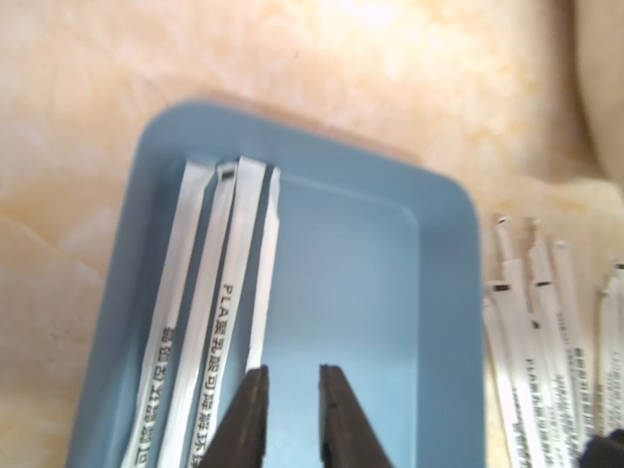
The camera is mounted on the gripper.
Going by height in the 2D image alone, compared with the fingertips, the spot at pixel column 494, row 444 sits lower.
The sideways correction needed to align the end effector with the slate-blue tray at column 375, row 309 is 5.2 cm right.
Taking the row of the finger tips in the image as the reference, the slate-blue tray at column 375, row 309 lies above it.
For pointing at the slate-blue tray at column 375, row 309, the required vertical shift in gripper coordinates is down.
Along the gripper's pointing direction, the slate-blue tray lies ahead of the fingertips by 7.9 cm.
